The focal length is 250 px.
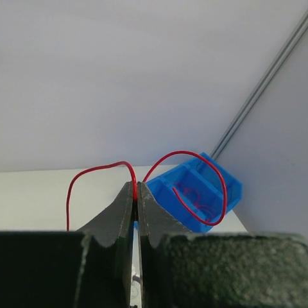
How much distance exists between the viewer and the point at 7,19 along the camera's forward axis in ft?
1.669

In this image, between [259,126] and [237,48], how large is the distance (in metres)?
0.327

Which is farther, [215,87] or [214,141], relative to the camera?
[214,141]

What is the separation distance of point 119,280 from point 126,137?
85.0 cm

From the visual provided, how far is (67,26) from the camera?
565mm

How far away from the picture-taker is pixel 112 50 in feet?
2.142

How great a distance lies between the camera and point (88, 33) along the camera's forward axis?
23.45 inches

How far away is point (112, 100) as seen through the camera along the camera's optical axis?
76.2 cm

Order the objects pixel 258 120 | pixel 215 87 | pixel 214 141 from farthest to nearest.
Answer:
pixel 214 141, pixel 258 120, pixel 215 87

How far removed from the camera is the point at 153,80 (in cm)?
76.9

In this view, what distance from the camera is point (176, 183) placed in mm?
1005

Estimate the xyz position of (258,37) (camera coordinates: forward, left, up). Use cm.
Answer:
(81.9, -33.1, 37.1)

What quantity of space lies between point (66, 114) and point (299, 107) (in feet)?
2.492

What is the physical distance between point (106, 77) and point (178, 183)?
50.6 centimetres

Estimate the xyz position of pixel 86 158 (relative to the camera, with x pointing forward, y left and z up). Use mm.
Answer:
(892, 244, -17)

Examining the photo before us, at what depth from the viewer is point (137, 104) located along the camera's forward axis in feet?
2.669

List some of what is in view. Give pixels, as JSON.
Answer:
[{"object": "cable", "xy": [99, 168]}]

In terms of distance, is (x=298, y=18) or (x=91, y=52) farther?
(x=298, y=18)
